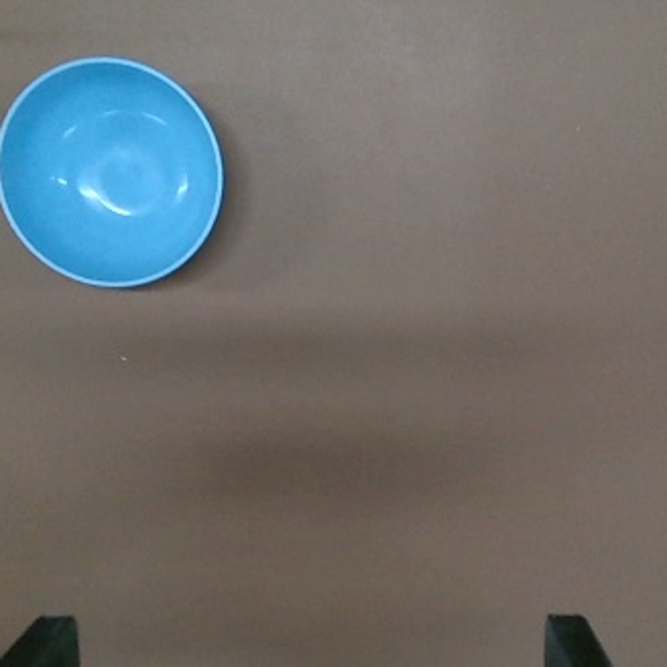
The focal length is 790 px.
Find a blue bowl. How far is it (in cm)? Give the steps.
Pixel: (106, 151)
Opposite edges: (109, 57), (109, 285)
Span in the image = 285 - 57 = 228 px
Actual span ≈ 13.6 cm
Distance = focal length × actual span / span in the image = 790 × 13.6 / 228 = 47.1 cm
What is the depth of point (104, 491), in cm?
55.8
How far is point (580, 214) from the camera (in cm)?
53.3
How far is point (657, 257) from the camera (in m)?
0.541
